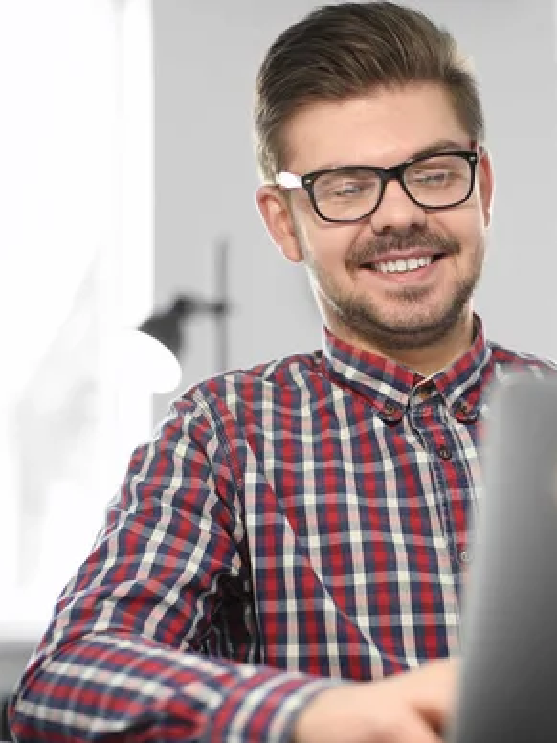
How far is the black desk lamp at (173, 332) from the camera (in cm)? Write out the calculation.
Edge pixels: (224, 299), (170, 354)
True span ≈ 15.7 cm
Span in pixels = √((224 − 170)² + (354 − 299)²) = 77 px
Focal length ≈ 1460 px
Distance = focal length × true span ÷ span in pixels = 1460 × 15.7 ÷ 77 = 297.7 cm
